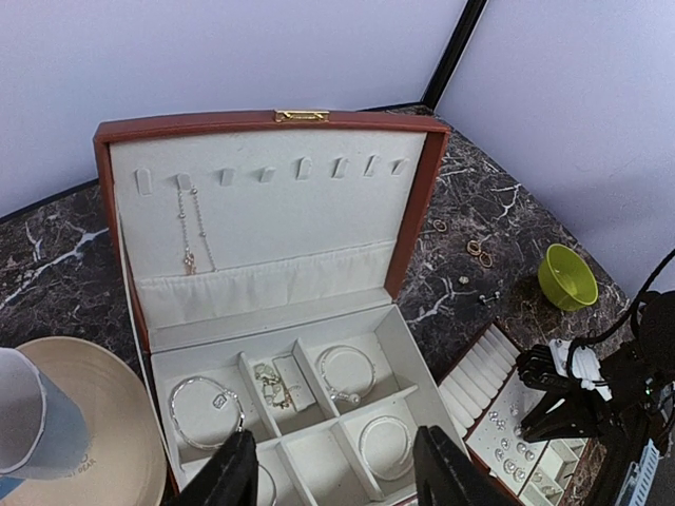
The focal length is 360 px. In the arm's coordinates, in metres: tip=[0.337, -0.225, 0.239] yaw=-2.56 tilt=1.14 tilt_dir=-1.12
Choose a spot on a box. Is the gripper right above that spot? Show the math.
Box: at (266, 227)
Where the gripper would land: (265, 486)
Offset right in the picture ≈ -0.025 m
Offset up in the picture ≈ 0.160 m
Picture right, in the arm's axes = (cos(yaw), sin(yaw)) = (cos(-2.56), sin(-2.56)) = (-0.836, -0.549)
Picture up, in the arm's axes = (-sin(yaw), cos(yaw)) = (0.549, -0.836)
Move = offset right × picture right + offset up × picture up = -0.025 × (-0.836, -0.549) + 0.160 × (0.549, -0.836) = (0.109, -0.120) m
New position = tip + move = (0.337, -0.225) + (0.109, -0.120) = (0.446, -0.345) m
Distance to move = √(0.109² + (-0.120)²) = 0.162 m
Lined up (within 0.02 m)? 0.162 ≥ 0.02, so no
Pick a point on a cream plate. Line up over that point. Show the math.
Cream plate: at (120, 471)
Where the gripper would land: (265, 486)
Offset right in the picture ≈ -0.123 m
Offset up in the picture ≈ -0.007 m, after correcting for the viewing angle (in raw pixels, the point is above the landing spot)
Picture right, in the arm's axes = (cos(yaw), sin(yaw)) = (cos(-2.56), sin(-2.56)) = (-0.836, -0.549)
Picture up, in the arm's axes = (-sin(yaw), cos(yaw)) = (0.549, -0.836)
Move = offset right × picture right + offset up × picture up = -0.123 × (-0.836, -0.549) + (-0.007) × (0.549, -0.836) = (0.099, 0.073) m
New position = tip + move = (0.337, -0.225) + (0.099, 0.073) = (0.436, -0.152) m
Distance to move = √(0.099² + 0.073²) = 0.123 m
Lined up already (within 0.02 m)? 0.123 ≥ 0.02, so no
